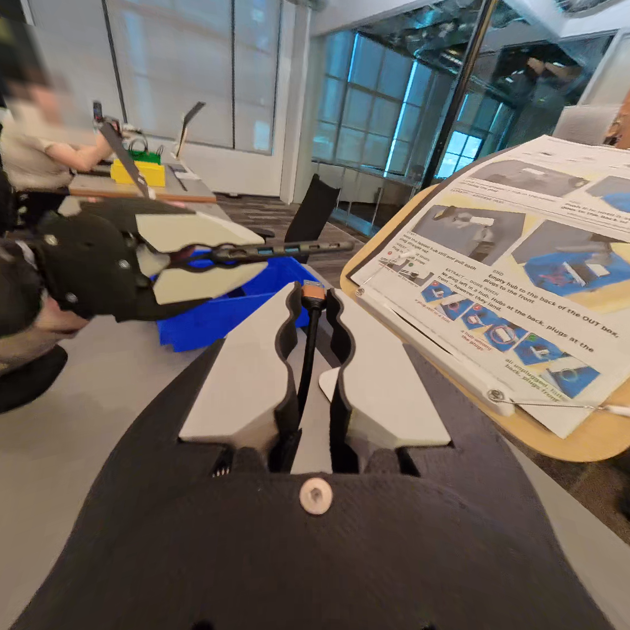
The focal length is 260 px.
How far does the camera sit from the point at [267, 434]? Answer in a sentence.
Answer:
The distance between the camera and the point at [267, 434] comes out to 69 mm.
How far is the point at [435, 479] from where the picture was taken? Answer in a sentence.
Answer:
The z-distance from the camera to the point at [435, 479] is 56 mm.
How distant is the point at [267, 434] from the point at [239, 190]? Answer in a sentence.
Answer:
The distance of the point at [239, 190] from the point at [267, 434] is about 5607 mm.
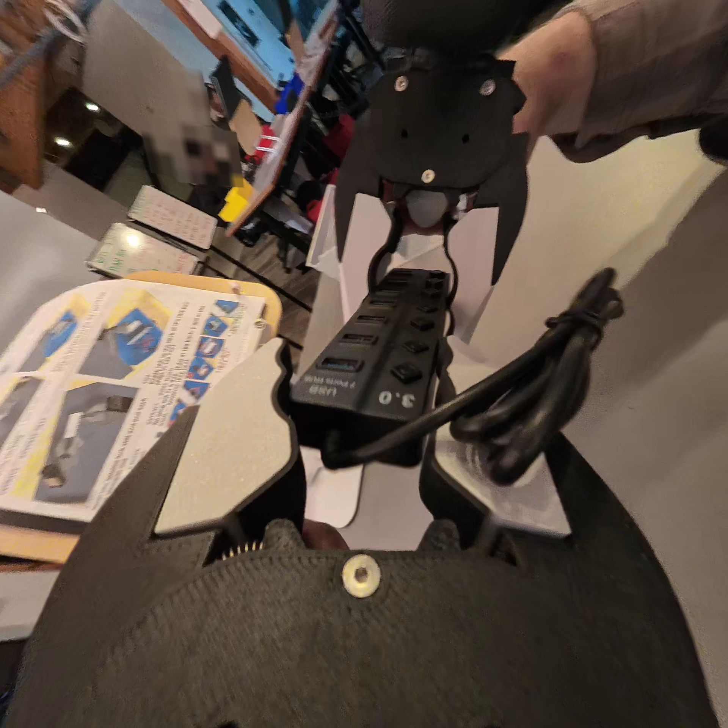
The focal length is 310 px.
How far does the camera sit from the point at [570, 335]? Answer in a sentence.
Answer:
The distance between the camera and the point at [570, 335] comes out to 74 mm.
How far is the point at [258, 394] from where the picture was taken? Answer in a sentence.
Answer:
The z-distance from the camera to the point at [258, 394] is 93 mm.
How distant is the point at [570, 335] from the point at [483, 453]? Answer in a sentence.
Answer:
The distance of the point at [483, 453] from the point at [570, 335] is about 36 mm.
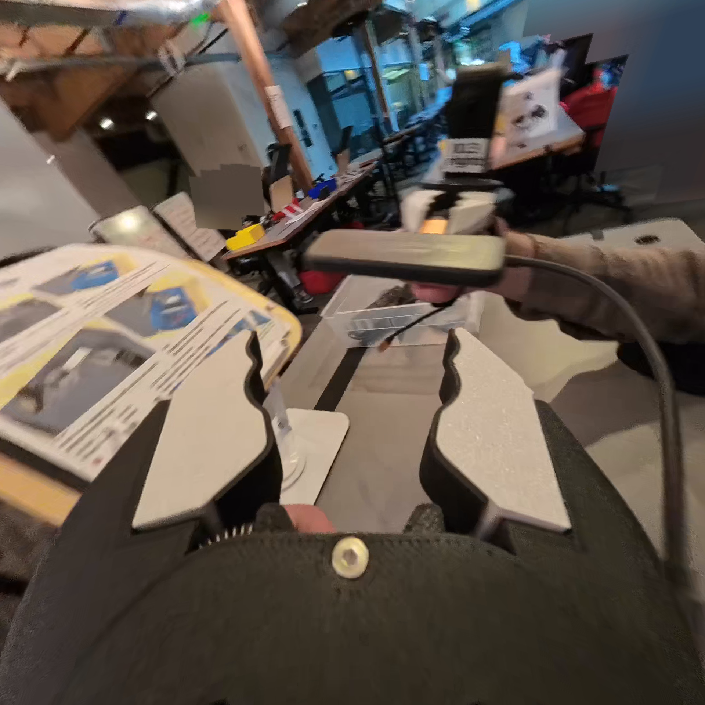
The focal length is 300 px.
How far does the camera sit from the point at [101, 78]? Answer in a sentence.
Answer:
The distance between the camera and the point at [101, 78] comes out to 4342 mm.
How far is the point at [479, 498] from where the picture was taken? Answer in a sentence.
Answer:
The z-distance from the camera to the point at [479, 498] is 62 mm.
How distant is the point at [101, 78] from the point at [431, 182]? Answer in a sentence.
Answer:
The distance of the point at [431, 182] from the point at [101, 78] is about 6748 mm.
